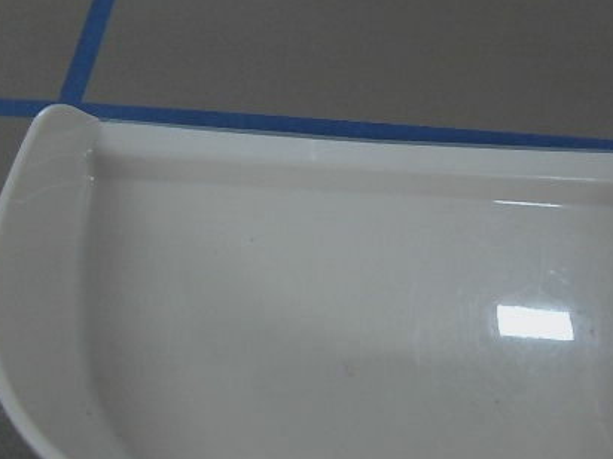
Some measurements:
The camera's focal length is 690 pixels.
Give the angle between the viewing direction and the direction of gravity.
Roughly 34 deg
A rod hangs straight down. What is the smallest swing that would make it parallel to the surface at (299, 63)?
Roughly 90 deg
